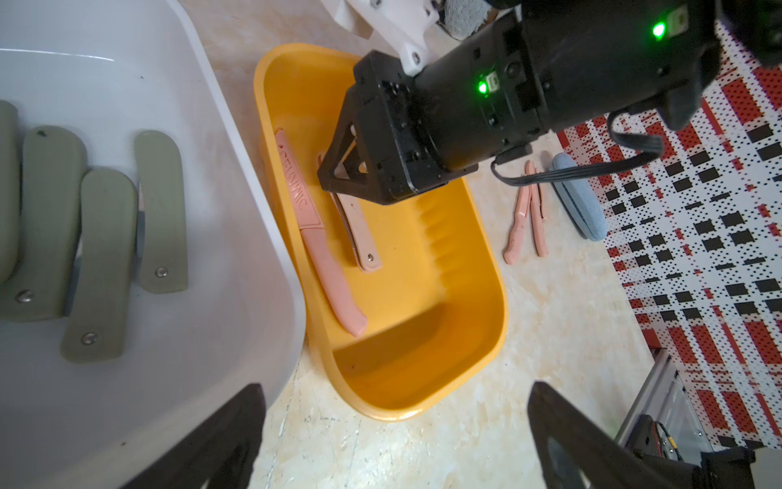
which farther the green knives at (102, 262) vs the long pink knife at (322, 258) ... long pink knife
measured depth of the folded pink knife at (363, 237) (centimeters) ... 22.9
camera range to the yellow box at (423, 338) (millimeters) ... 251
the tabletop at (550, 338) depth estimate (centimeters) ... 35.5
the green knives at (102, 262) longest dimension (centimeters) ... 9.9
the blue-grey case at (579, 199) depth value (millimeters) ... 464
